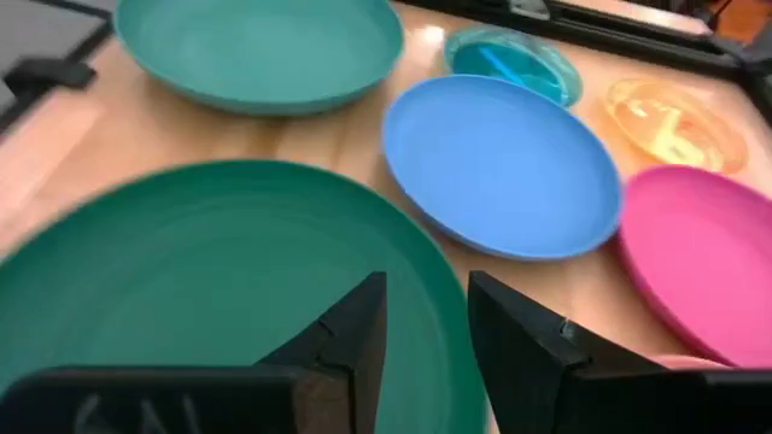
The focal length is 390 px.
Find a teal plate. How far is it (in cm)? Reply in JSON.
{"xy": [263, 56], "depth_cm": 36.4}
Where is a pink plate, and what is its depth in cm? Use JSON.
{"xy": [695, 233], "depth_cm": 32.3}
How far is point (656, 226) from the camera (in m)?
0.319
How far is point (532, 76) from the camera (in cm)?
42.2
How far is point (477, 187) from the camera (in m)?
0.305
